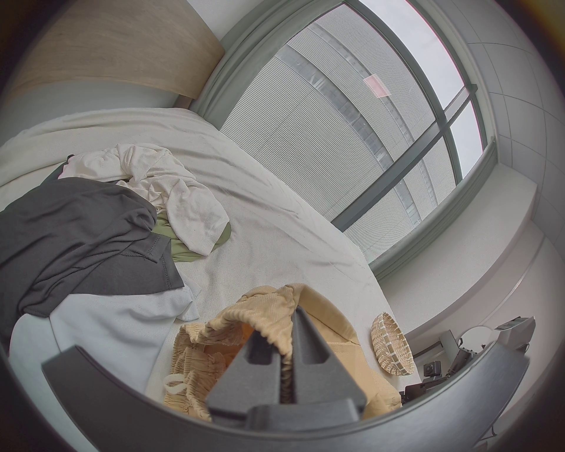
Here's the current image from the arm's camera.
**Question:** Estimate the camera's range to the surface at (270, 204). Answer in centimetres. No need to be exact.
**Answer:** 62

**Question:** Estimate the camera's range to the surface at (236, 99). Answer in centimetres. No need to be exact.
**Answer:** 80

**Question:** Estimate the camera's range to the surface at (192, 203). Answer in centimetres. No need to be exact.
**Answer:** 28

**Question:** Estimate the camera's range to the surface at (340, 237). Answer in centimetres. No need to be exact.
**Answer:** 120

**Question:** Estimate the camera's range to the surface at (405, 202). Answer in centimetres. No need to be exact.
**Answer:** 129

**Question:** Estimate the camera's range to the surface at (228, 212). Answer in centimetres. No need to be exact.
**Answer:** 40

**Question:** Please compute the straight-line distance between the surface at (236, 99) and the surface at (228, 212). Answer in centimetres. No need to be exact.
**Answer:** 91

